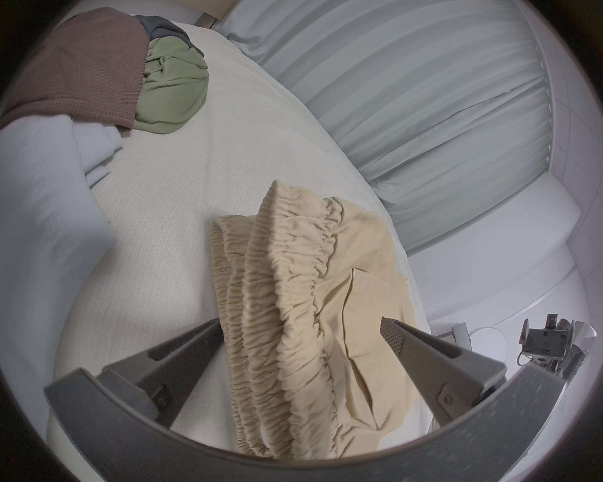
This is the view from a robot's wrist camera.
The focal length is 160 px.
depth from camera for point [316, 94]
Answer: It's roughly 30.3 in from the lens.
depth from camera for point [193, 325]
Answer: It's roughly 2.5 in from the lens.
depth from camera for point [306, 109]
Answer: It's roughly 31.1 in from the lens.
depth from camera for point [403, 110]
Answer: It's roughly 30.4 in from the lens.
